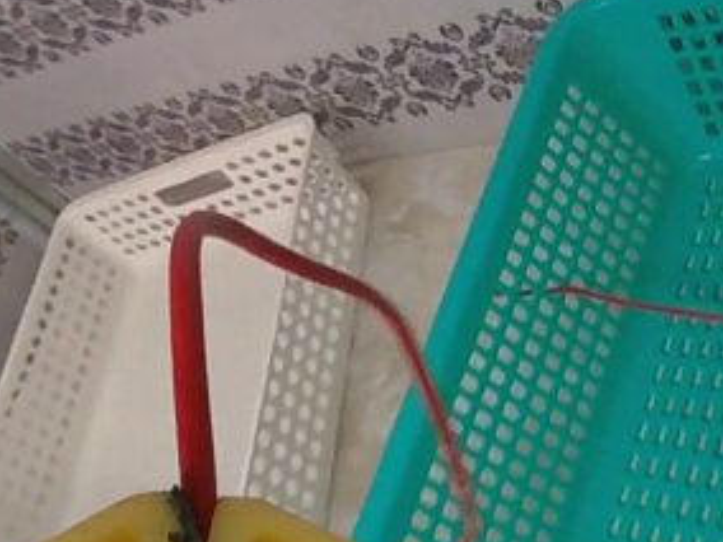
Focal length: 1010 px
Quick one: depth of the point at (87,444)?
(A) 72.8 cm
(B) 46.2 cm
(A) 72.8 cm

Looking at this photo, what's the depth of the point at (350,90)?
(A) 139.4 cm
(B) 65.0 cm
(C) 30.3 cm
(B) 65.0 cm

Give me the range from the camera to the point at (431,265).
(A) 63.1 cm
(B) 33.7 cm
(A) 63.1 cm

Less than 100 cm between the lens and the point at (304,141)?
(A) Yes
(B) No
(A) Yes

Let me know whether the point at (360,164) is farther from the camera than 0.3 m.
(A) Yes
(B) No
(A) Yes

